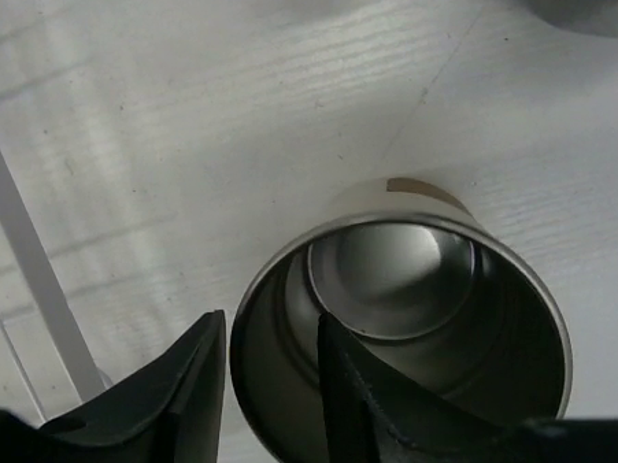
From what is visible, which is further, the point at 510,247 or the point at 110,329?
the point at 110,329

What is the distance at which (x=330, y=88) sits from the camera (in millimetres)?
190

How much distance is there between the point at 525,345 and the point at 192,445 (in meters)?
0.100

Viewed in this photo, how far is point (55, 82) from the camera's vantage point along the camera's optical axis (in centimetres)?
20.2

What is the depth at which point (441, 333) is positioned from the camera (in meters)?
0.190

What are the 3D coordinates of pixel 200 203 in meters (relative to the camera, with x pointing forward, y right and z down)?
(0.207, -0.042, -0.011)

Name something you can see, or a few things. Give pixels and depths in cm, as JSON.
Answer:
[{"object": "small tan cup", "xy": [510, 362], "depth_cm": 15.4}]

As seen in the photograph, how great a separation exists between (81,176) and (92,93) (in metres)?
0.033

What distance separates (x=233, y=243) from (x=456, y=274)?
0.275 feet

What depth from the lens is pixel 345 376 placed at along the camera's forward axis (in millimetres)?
96

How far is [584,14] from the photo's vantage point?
0.570 ft

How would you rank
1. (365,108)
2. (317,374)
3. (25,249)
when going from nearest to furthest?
(317,374)
(365,108)
(25,249)

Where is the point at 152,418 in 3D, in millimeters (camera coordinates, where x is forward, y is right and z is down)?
(72, -21, 26)

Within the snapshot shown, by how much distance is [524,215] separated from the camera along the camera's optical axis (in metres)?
0.192

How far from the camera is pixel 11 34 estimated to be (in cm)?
20.0

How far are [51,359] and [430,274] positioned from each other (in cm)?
17.1

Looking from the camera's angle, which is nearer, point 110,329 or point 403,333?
point 403,333

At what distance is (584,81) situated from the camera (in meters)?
0.179
